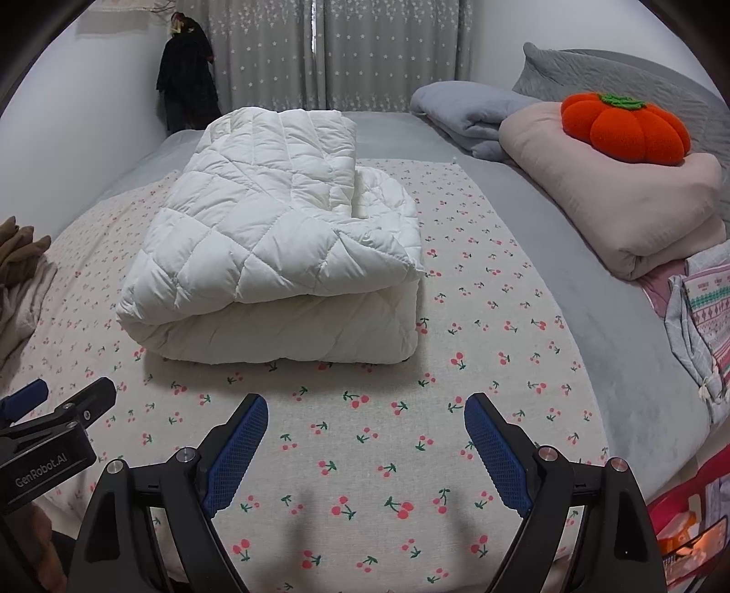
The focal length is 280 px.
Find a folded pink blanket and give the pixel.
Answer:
(612, 200)

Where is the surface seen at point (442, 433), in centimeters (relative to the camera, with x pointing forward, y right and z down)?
(19.0, 5.4, 7.9)

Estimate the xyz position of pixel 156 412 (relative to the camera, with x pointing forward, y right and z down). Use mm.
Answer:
(202, -199, 82)

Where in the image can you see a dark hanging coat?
(187, 77)

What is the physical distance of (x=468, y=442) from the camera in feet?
0.609

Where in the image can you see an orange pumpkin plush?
[625,127]

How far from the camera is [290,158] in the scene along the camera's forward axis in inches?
9.08

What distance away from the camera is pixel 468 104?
670mm

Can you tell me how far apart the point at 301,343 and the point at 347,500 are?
0.116 metres

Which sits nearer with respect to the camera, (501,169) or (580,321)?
(580,321)

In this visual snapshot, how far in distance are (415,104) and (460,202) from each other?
44.28 inches

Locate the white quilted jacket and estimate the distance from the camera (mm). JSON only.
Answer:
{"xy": [273, 246], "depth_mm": 169}

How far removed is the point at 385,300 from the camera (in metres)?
0.199

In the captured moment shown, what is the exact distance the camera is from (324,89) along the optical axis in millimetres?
1711

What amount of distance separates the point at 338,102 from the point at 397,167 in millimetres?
2027

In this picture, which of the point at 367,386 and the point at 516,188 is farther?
the point at 516,188

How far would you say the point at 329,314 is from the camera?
19.8cm

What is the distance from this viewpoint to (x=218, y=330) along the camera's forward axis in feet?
0.650

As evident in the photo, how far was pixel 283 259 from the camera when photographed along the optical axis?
0.549 ft

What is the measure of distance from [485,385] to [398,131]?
953mm

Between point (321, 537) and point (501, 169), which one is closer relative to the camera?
point (321, 537)

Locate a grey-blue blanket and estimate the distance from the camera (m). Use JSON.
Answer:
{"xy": [465, 114], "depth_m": 0.662}
